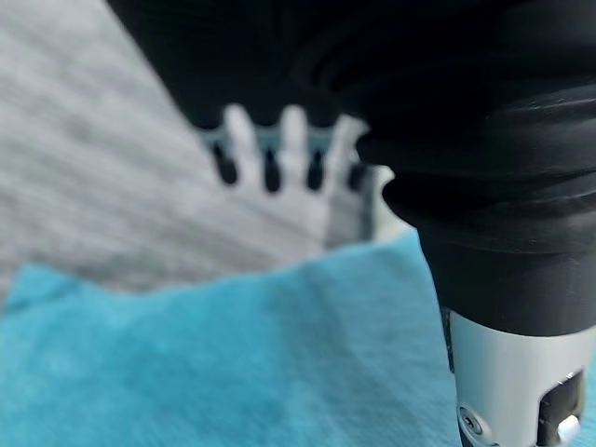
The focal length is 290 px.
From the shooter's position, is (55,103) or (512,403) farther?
(55,103)

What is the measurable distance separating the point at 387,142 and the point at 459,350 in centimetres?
6.6

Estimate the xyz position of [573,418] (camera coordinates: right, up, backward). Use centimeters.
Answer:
(8.6, -5.7, -9.2)

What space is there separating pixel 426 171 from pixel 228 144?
100 mm

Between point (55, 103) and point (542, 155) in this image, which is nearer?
point (542, 155)

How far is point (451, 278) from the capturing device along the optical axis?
8.0 centimetres

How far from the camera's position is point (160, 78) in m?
0.086

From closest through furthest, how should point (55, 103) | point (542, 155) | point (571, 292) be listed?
point (542, 155), point (571, 292), point (55, 103)

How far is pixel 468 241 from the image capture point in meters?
0.067

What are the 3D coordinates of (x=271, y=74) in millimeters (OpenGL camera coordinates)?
(-9, 48, -84)

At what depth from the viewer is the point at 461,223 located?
0.065 meters

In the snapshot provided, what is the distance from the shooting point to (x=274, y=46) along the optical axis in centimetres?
7.1

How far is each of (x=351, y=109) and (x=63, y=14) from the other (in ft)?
1.195

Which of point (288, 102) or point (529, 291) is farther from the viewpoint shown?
point (288, 102)

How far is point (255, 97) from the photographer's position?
0.305 ft

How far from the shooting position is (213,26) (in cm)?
6.7

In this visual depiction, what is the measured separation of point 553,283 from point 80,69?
382mm

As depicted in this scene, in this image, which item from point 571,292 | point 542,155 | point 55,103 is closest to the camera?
point 542,155

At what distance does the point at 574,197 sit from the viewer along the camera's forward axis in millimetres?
61

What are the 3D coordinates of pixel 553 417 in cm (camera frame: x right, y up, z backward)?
(7.9, -5.6, -9.2)

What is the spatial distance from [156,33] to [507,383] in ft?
0.429

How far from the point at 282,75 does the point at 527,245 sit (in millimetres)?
76

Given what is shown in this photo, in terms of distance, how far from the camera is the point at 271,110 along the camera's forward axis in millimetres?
100
